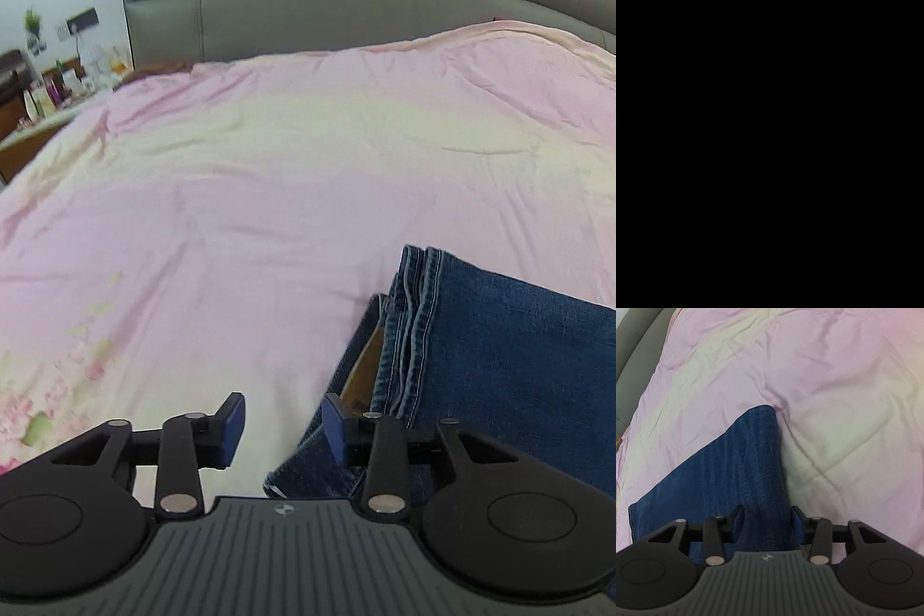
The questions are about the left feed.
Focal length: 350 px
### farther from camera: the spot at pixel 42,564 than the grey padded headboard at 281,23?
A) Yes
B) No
B) No

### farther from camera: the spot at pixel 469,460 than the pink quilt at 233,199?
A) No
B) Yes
A) No

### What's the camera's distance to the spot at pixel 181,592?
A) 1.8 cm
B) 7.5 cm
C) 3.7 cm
C) 3.7 cm

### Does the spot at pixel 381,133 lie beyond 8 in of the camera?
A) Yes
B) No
A) Yes

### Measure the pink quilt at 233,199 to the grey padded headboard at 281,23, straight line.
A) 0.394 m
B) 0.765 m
B) 0.765 m

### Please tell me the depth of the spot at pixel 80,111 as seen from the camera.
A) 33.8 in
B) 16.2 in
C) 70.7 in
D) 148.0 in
A) 33.8 in

